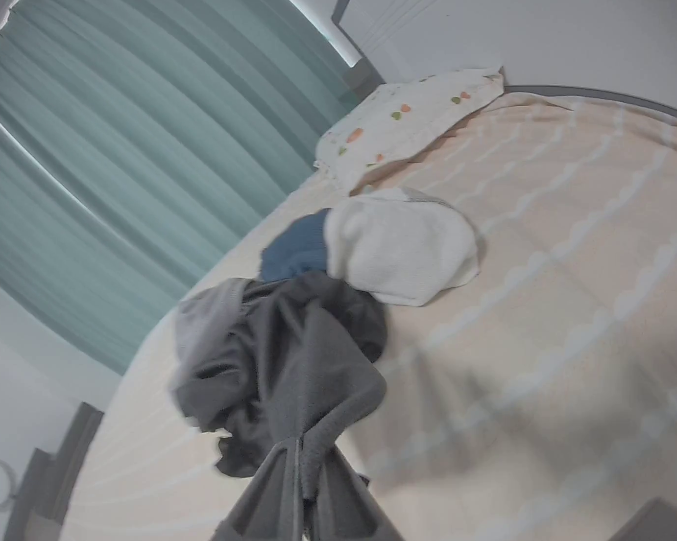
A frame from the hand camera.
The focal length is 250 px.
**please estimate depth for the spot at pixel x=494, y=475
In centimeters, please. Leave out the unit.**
11.6

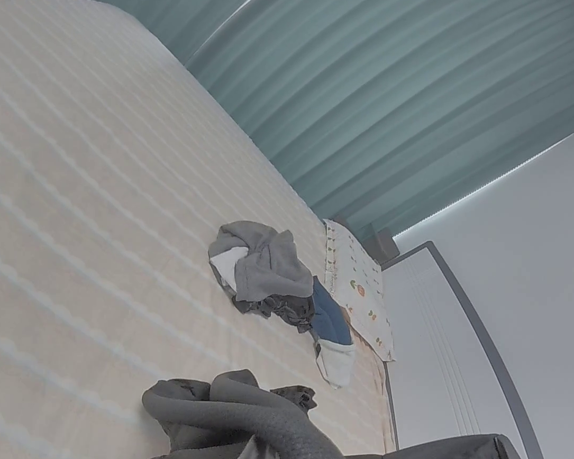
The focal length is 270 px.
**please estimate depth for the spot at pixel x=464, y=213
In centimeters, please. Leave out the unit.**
152.1

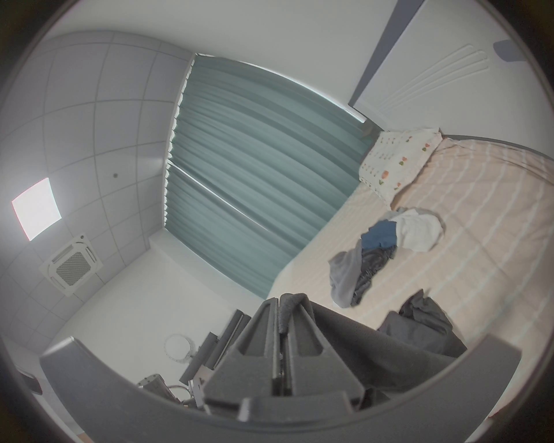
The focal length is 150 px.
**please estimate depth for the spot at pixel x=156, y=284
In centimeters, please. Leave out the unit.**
236.8

